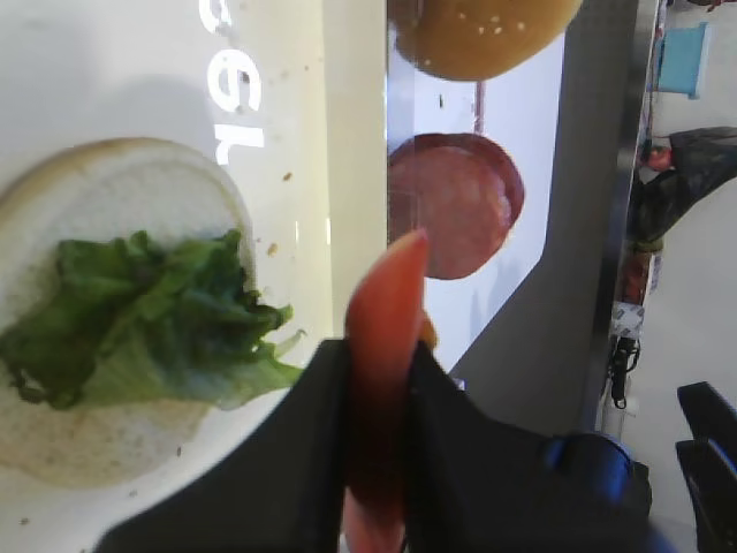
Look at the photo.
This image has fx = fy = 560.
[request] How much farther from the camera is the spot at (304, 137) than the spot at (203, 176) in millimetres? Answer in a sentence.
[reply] The front-to-back separation from the spot at (203, 176) back to the spot at (304, 137) is 65 millimeters.
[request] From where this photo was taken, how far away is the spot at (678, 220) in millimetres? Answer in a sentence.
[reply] The spot at (678, 220) is at a depth of 1467 millimeters.
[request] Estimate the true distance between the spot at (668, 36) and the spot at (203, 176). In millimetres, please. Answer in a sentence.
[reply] The distance of the spot at (668, 36) from the spot at (203, 176) is about 1437 millimeters.
